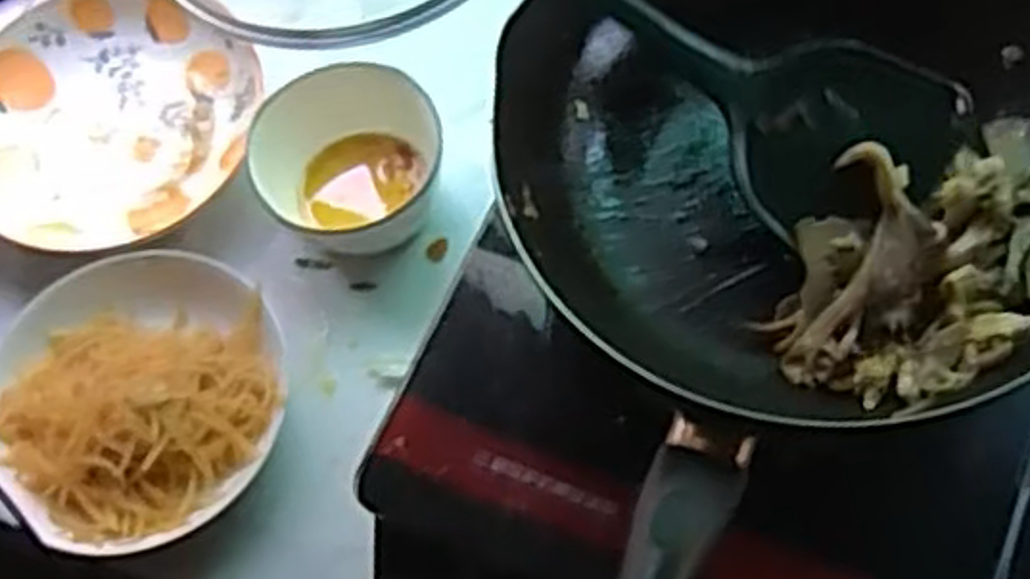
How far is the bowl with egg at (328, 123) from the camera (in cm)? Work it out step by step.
Edges: (246, 155), (442, 155)
True size ≈ 12.2 cm
Size in the image = 442 - 246 = 196 px
Focal length ≈ 1160 px
Depth = focal length · true size / size in the image = 1160 · 12.2 / 196 = 72.2 cm
